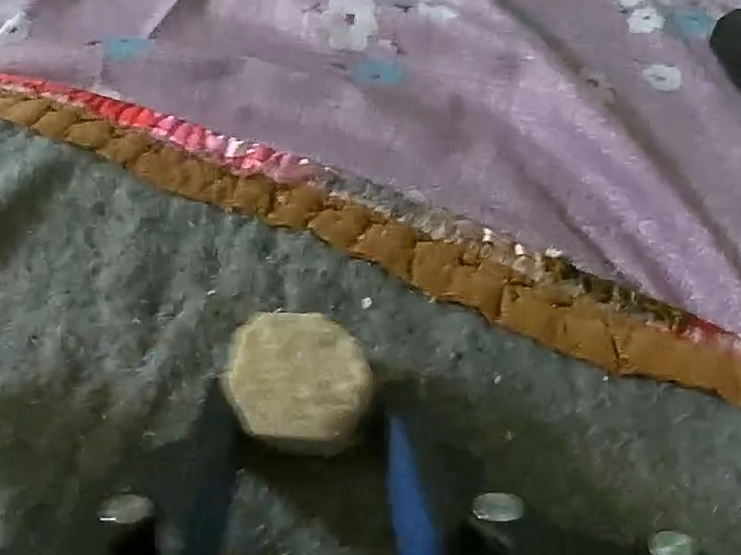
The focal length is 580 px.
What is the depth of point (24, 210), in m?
0.162
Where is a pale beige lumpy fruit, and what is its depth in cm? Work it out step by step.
Position in the image: (298, 383)
Edges: (222, 380), (375, 384)
Size in pixels = √((375 − 222)² + (384 − 380)²) = 153 px
Physical size ≈ 2.9 cm
Distance = focal length × physical size ÷ size in pixels = 580 × 2.9 ÷ 153 = 11.0 cm
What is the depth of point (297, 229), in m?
0.152
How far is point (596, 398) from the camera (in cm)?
12.2
